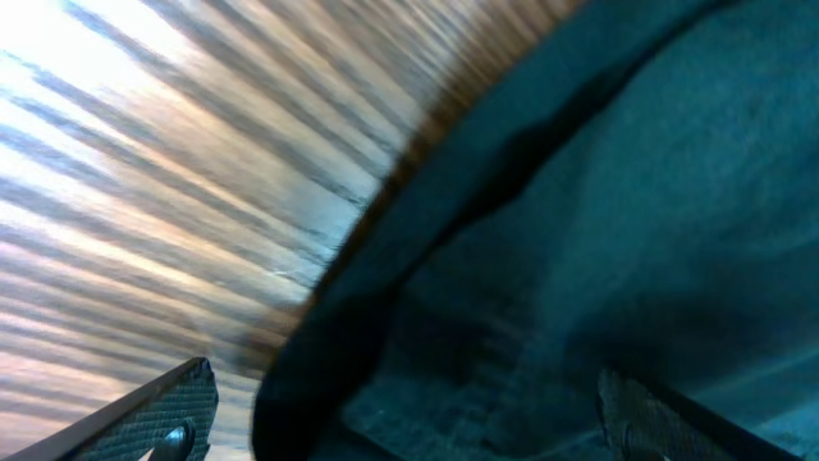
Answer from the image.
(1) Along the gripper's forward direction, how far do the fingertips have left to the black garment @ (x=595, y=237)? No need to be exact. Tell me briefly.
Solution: Approx. 0.01 meters.
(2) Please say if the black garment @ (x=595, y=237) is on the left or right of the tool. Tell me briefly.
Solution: I'm going with right.
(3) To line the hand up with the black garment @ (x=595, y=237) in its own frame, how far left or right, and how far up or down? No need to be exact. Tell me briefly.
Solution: Move 0.04 meters to the right and 0.03 meters up.
